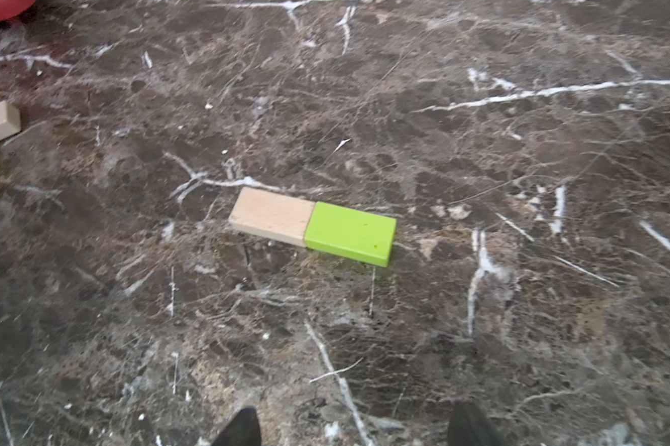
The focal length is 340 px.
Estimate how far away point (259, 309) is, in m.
0.233
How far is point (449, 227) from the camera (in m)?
0.247
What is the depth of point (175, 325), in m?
0.232
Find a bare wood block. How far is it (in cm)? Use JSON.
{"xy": [269, 215], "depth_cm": 24.6}
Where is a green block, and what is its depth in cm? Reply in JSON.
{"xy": [353, 234], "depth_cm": 23.4}
